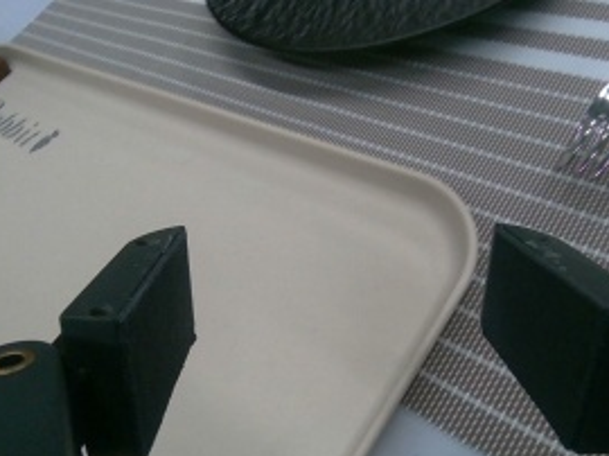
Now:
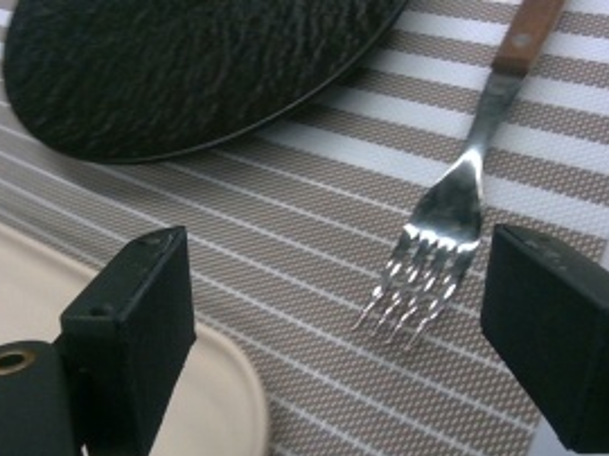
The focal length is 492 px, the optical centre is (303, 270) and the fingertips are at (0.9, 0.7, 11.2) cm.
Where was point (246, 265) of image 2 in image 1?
[433, 142]
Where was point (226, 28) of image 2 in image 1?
out of view
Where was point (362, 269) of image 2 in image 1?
[546, 143]
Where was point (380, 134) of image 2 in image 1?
[557, 44]
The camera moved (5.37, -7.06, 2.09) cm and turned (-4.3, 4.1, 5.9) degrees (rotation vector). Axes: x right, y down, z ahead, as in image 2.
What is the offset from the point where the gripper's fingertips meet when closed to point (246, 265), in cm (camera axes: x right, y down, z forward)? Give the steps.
In image 1: (433, 142)
Lens distortion: small
With the camera's turn undone = (433, 142) rotated by (4.3, -4.1, -5.9) degrees = (383, 93)
Disparity in y = 93 − 265 = -172 px
Pixels from centre = 93 − 270 = -177 px
Depth = (focal length × move down − pixels from centre × move ahead) ÷ disparity = (492 × (-7.06) − (-177) × 2.09) ÷ (-172) = (-3473.52 − (-369.93)) ÷ (-172) = -3103.59 ÷ (-172) = 18.0 cm
Right of the camera = (x − centre x) × depth ÷ focal length = (246 − 303) × 18.0 ÷ 492 = -2.1 cm
Down from the camera = (y − centre y) × depth ÷ focal length = (265 − 270) × 18.0 ÷ 492 = -0.2 cm
From the fingertips = (right, down, depth) − fingertips = (-2.1, -0.2, 18.0) − (0.9, 0.7, 11.2) = (-3.0, -0.9, 6.8) cm
Between the fingers? no
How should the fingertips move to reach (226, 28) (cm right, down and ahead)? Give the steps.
In image 1: out of view, so can't triangulate
Estimated depth ≈ 21.9 cm
Right of the camera = (x − centre x) × depth ÷ focal length = (226 − 303) × 21.9 ÷ 492 = -3.4 cm
Down from the camera = (y − centre y) × depth ÷ focal length = (28 − 270) × 21.9 ÷ 492 = -10.8 cm
From the fingertips = (right, down, depth) − fingertips = (-3.4, -10.8, 21.9) − (0.9, 0.7, 11.2) = (-4.3, -11.5, 10.7) cm
Between the fingers? no
